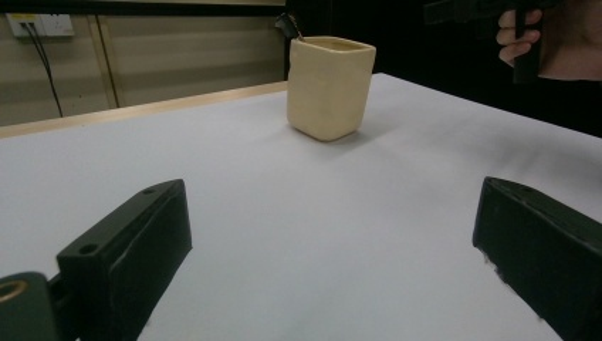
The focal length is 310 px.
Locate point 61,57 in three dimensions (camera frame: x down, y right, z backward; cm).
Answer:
(-42.7, -90.4, -115.5)

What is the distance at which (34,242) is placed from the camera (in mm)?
211

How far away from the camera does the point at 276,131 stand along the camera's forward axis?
39.8 cm

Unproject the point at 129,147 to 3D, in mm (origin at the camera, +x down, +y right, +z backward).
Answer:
(-25, -185, -333)

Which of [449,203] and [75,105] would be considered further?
[75,105]

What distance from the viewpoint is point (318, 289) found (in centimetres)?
20.1

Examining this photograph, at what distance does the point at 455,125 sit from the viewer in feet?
1.556

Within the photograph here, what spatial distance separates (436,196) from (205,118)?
0.301m

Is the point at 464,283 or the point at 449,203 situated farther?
the point at 449,203

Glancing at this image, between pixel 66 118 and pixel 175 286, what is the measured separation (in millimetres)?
368

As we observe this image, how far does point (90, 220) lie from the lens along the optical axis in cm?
23.3

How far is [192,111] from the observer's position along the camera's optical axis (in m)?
0.432

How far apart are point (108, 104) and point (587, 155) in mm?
1566

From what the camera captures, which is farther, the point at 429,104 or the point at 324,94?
the point at 429,104

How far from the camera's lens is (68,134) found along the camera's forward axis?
1.127ft

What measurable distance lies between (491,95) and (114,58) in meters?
1.412

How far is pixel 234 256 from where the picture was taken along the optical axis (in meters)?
0.218

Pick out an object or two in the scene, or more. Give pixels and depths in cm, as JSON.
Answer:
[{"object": "cup", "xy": [328, 87], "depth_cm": 34.1}]
